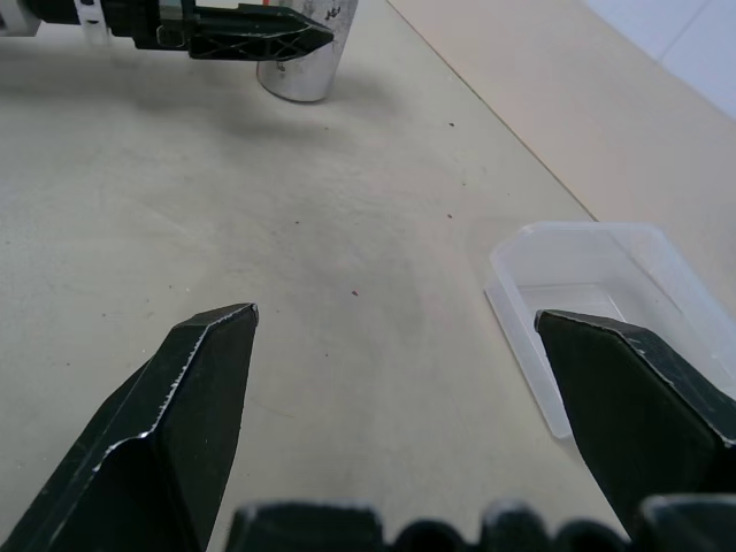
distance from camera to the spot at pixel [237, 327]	9 cm
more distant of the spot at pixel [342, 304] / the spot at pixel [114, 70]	the spot at pixel [114, 70]
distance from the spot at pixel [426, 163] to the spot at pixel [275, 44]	12 cm
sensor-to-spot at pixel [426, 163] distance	31 cm
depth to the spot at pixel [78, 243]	20 cm
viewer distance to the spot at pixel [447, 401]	21 cm
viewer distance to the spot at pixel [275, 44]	26 cm
